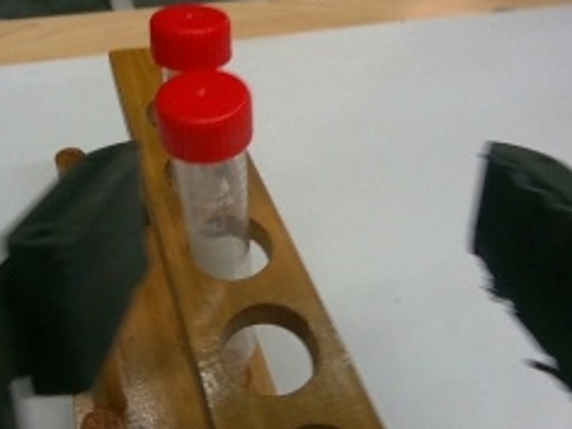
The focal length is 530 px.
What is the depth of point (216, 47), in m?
0.13
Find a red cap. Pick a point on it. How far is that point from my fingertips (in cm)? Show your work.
Where the fingertips would meet: at (306, 195), depth ≈ 11.4 cm
Red cap: at (202, 100), depth ≈ 11.0 cm
Forward = object depth - fingertip depth = 11.0 - 11.4 = -0.4 cm
Right of the fingertips ≈ -2.2 cm
Down from the fingertips ≈ -2.0 cm
Straight-line distance = √(forward² + right² + down²) = √((-0.4)² + (-2.2)² + (-2.0)²) = 3.0 cm
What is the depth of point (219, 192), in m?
0.12
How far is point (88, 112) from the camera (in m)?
0.31
